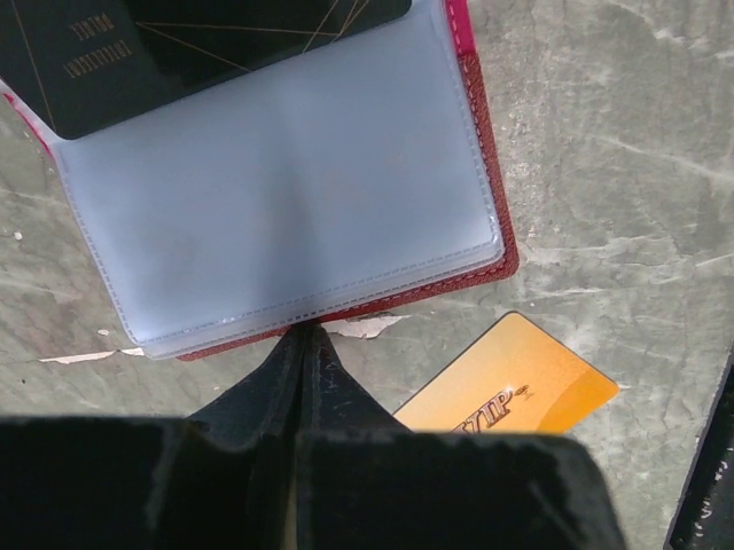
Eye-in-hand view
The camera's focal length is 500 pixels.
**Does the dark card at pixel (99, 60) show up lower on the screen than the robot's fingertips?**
No.

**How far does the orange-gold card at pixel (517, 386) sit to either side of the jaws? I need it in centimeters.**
I'd say 6.8 cm right.

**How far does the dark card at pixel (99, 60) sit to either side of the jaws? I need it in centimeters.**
I'd say 4.1 cm left.

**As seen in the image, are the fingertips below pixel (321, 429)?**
No.

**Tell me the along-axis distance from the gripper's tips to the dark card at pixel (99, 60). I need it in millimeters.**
17 mm from the fingertips.

